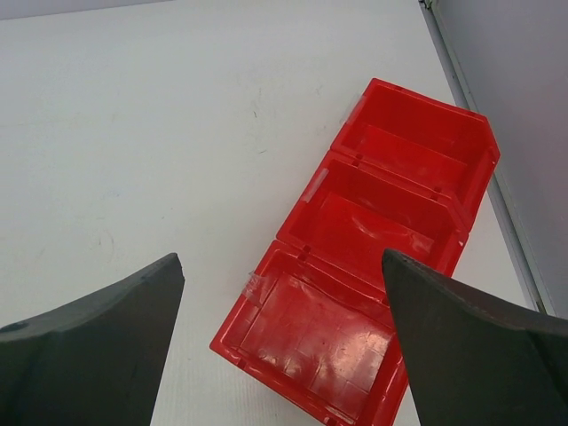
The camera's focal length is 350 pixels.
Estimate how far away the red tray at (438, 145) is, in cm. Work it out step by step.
Real span ≈ 17.7 cm
Edge pixels: (357, 103), (488, 179)
Span in pixels = √((488 - 357)² + (179 - 103)²) = 151 px
Depth = focal length × real span / span in pixels = 350 × 17.7 / 151 = 41.0 cm
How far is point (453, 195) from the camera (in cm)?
35.4
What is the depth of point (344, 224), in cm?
43.1
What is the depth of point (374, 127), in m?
0.48
